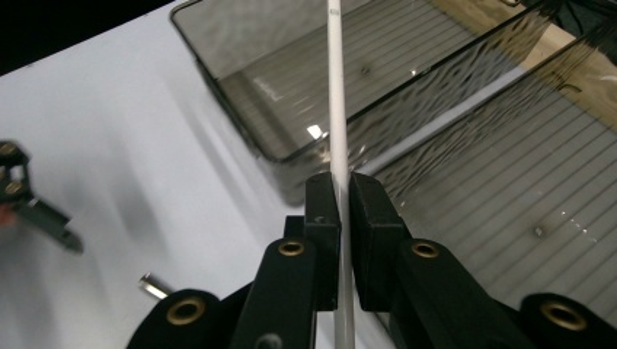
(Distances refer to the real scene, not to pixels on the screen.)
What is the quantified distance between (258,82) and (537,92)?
226 millimetres

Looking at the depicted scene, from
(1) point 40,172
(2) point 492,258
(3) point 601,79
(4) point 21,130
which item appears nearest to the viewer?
(2) point 492,258

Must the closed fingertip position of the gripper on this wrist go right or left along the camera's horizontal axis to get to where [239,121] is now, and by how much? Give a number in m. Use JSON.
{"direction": "left", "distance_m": 0.049}

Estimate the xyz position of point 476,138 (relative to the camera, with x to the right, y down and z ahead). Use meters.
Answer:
(0.127, -0.027, 0.237)

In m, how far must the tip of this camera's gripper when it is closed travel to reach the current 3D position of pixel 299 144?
0.152

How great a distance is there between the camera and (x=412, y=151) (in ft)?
0.555

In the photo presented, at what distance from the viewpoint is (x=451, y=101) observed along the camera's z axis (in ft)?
0.826

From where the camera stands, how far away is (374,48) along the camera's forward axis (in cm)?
29.9

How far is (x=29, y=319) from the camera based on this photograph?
0.705ft

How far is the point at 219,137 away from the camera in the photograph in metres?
0.270

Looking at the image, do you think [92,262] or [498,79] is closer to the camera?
[92,262]

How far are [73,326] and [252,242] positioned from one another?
13.0cm

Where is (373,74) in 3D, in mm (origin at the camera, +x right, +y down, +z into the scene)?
(59, -90, 286)

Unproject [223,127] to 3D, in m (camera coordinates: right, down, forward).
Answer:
(-0.073, -0.041, 0.274)

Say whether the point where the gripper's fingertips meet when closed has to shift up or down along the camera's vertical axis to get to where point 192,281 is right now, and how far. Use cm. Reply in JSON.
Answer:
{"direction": "down", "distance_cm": 6.8}

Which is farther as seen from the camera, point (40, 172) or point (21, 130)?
point (21, 130)

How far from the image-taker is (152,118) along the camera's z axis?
0.284m

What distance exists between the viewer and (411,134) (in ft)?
0.836

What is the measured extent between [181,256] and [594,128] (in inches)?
13.11

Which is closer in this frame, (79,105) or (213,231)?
(213,231)

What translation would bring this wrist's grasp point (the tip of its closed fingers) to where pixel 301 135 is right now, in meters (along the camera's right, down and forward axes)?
(-0.014, -0.039, 0.151)

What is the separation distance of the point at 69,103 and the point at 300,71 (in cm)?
22.2

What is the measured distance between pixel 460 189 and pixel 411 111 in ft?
0.231

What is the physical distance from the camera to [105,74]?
0.312m

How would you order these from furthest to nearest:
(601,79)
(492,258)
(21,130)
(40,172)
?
1. (21,130)
2. (40,172)
3. (601,79)
4. (492,258)

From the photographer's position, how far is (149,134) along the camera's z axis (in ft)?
0.909

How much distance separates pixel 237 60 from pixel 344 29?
4.32 inches
